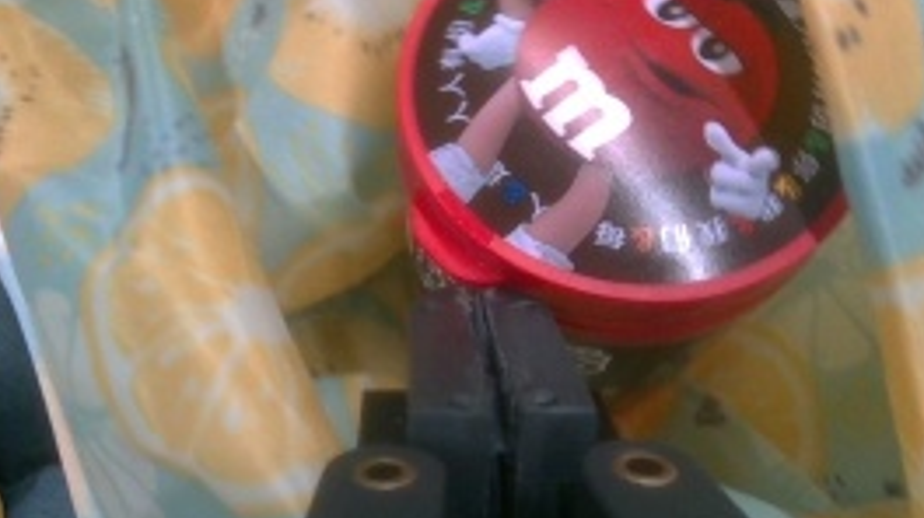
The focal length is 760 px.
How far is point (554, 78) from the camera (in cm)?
10.2
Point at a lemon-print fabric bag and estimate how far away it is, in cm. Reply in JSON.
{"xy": [176, 309], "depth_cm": 10.9}
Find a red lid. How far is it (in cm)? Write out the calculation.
Position in the image: (621, 152)
Edge pixels: (407, 167), (812, 86)
Size in pixels = √((812 - 407)² + (167 - 86)²) = 413 px
True size ≈ 5.6 cm
Depth = focal length × true size / size in pixels = 760 × 5.6 / 413 = 10.3 cm
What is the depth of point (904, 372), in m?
0.099
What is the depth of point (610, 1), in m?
0.106
